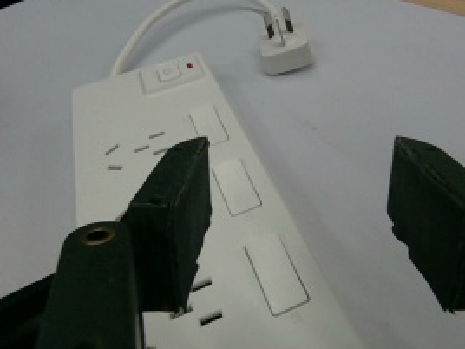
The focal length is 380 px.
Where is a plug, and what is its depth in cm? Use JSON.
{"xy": [285, 42], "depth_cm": 25.7}
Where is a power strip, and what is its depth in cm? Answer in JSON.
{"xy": [262, 301], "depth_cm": 12.8}
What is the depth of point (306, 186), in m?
0.19
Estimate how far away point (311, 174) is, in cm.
19.8
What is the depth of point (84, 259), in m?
0.06
